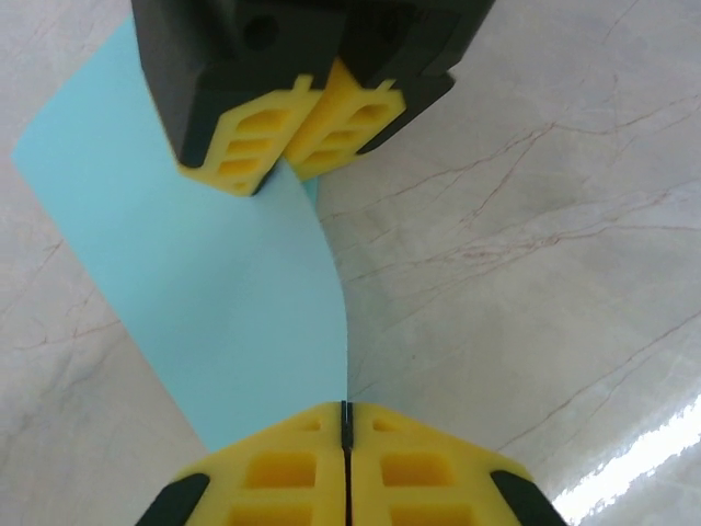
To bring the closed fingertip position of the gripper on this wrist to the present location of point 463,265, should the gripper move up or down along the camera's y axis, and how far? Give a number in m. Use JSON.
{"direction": "up", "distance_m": 0.035}

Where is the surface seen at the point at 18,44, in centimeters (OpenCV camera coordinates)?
(-15.6, -10.5, 20.4)

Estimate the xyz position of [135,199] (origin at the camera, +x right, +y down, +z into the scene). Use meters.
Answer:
(-0.083, -0.026, 0.170)

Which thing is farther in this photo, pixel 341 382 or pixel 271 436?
pixel 341 382

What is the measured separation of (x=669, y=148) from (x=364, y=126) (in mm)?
95

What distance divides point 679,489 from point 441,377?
68 millimetres

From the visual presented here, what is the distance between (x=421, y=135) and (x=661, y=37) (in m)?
0.079

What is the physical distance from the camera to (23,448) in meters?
0.168

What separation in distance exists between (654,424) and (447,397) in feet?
0.186

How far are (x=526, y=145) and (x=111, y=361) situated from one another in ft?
0.556

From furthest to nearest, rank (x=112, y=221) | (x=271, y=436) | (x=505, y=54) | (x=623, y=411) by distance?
(x=112, y=221) → (x=505, y=54) → (x=623, y=411) → (x=271, y=436)

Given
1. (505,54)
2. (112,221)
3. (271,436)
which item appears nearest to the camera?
(271,436)

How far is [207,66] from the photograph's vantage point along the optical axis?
0.235 feet

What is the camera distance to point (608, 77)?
136mm

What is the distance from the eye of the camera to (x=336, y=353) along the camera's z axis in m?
0.146

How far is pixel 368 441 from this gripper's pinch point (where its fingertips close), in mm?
22

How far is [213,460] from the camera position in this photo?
0.066 m

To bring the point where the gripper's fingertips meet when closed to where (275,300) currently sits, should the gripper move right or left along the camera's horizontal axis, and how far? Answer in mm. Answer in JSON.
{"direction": "left", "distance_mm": 24}

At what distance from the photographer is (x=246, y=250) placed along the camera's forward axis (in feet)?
0.497

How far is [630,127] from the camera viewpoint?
13.3 centimetres

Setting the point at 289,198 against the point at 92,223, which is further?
the point at 92,223

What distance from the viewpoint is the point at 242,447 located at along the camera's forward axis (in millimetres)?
70

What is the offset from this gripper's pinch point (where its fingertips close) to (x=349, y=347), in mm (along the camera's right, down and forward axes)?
(1, -7, 51)

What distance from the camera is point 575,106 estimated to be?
13.7 centimetres

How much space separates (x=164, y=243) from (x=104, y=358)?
0.051 m

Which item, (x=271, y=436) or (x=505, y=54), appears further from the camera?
(x=505, y=54)

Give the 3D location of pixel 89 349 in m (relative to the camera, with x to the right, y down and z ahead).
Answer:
(-0.101, 0.033, 0.168)
